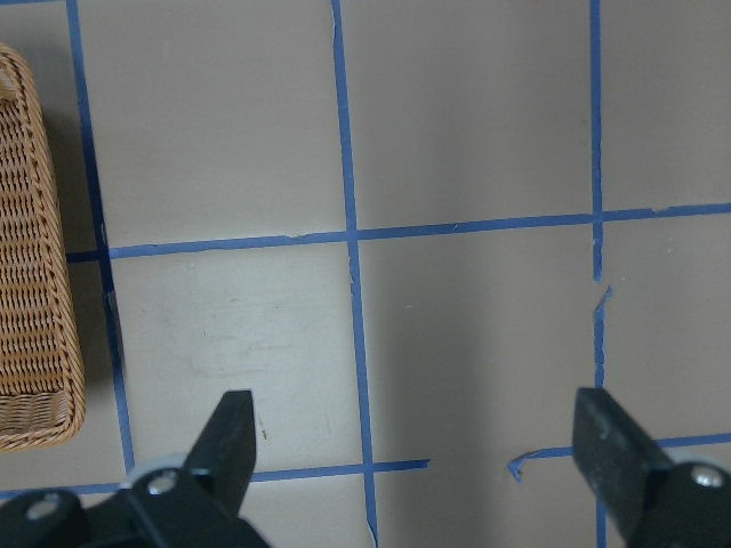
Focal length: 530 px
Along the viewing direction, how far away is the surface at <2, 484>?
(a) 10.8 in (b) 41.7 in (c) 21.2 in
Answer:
c
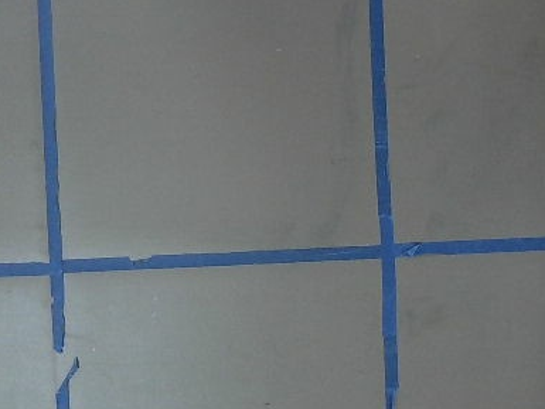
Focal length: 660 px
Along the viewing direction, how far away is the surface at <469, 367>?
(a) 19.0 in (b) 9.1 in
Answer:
a
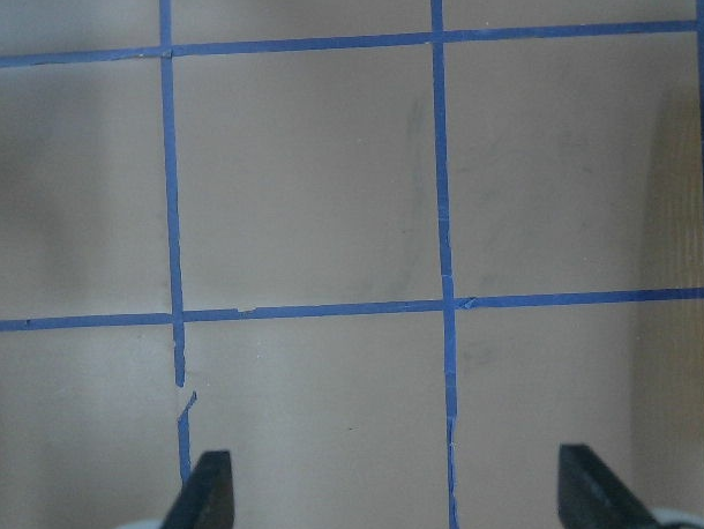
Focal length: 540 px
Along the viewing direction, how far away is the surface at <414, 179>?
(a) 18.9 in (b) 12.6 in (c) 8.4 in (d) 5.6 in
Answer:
a
